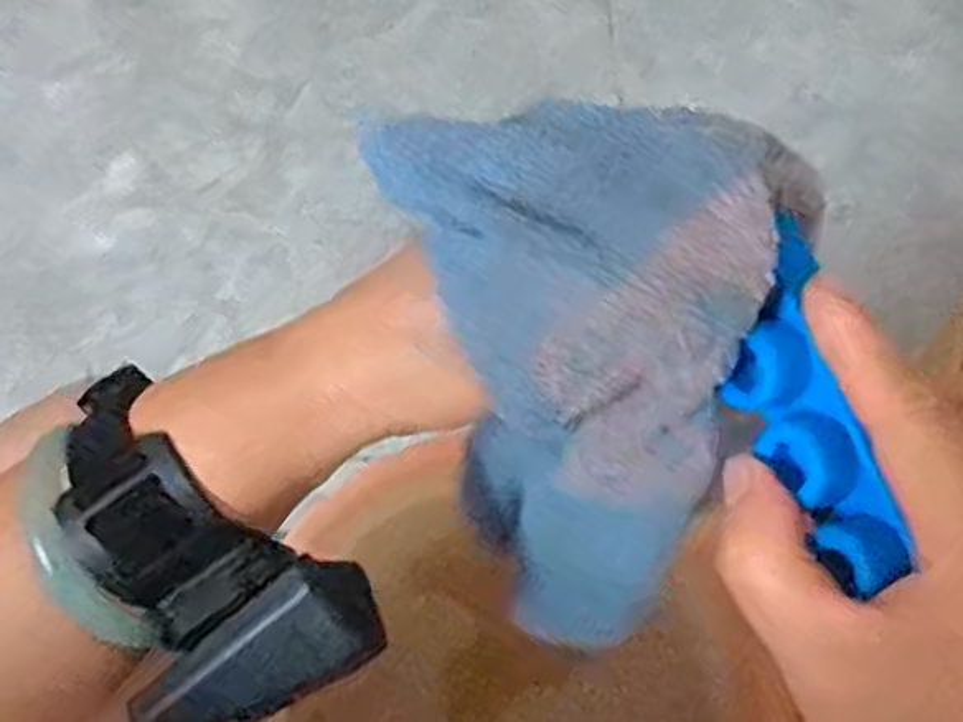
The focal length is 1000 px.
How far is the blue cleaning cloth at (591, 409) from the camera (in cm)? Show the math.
Edges: (591, 105), (591, 648)
Actual size ~ 15.6 cm
Apparent size = 648 - 105 = 543 px
Distance = focal length * actual size / apparent size = 1000 * 15.6 / 543 = 28.7 cm
